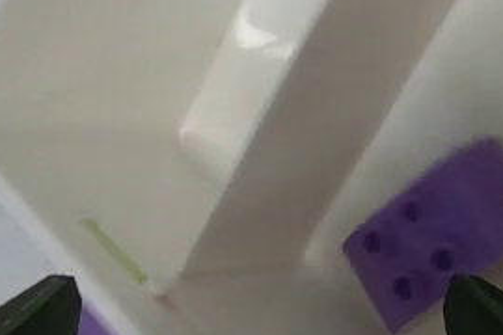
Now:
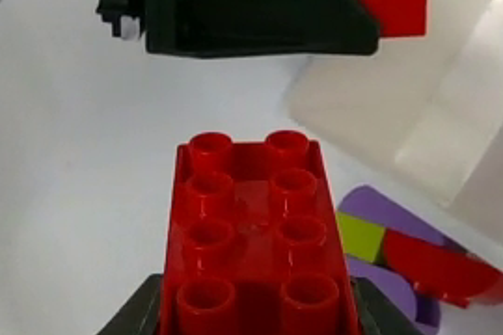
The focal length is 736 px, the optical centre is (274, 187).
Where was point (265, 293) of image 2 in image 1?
moved
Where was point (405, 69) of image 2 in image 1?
[163, 18]
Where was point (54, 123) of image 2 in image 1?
out of view
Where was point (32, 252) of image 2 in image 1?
out of view
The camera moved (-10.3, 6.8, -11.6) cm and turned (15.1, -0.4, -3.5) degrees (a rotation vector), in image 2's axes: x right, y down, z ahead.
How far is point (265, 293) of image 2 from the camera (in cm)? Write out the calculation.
Match in image 1: it moved, so can't triangulate
Estimated depth ≈ 10.9 cm
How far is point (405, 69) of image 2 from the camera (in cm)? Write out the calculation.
Match in image 1: (163, 18)
Lens distortion: small
Corrected for the turn = (163, 18) rotated by (-15.1, 0.4, 3.5) degrees = (175, 209)
Shift in x = 175 − 405 = -230 px
Pixels from centre = 175 − 274 = -99 px
Depth = (focal length × move right − pixels from centre × move ahead) / shift = (736 × (-10.3) − (-99) × (-11.6)) / (-230) = (-7580.8 − 1148.4) / (-230) = -8729.2 / (-230) = 38.0 cm
